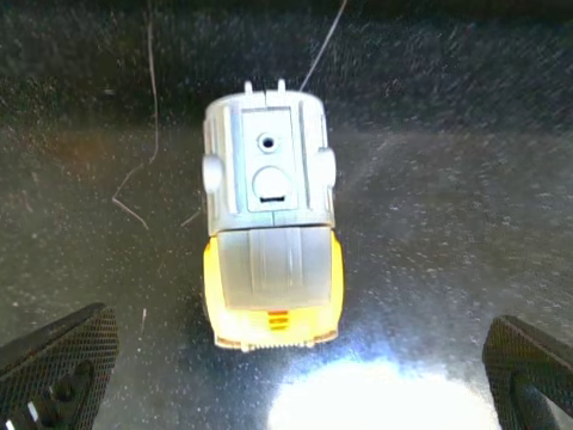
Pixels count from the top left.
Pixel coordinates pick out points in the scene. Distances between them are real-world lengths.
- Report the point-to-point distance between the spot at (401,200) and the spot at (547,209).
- about 9 cm
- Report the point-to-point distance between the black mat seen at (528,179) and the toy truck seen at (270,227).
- about 17 cm
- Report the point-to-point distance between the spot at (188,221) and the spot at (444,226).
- about 14 cm
